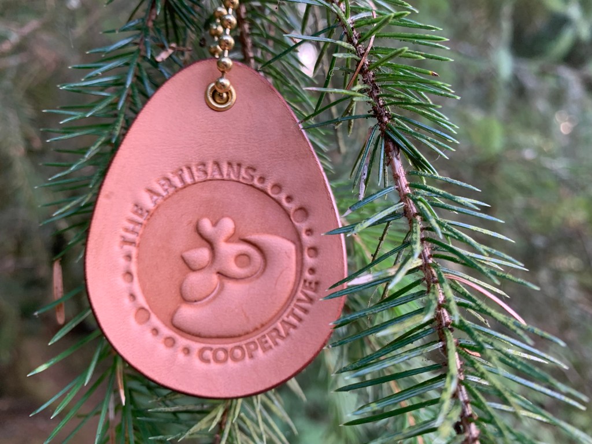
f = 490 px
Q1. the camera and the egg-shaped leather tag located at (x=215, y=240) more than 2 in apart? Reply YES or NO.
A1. YES

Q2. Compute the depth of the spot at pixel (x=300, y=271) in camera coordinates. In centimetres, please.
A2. 9.3 cm from the camera.

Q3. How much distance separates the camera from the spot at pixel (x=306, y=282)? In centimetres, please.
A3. Estimated at 9.2 cm.

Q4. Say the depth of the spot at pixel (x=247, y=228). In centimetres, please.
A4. Approximately 9.4 cm.

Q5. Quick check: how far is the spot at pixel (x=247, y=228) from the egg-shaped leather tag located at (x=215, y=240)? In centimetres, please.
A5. Roughly 0.6 cm.

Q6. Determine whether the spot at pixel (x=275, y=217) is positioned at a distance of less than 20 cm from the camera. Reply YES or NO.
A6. YES

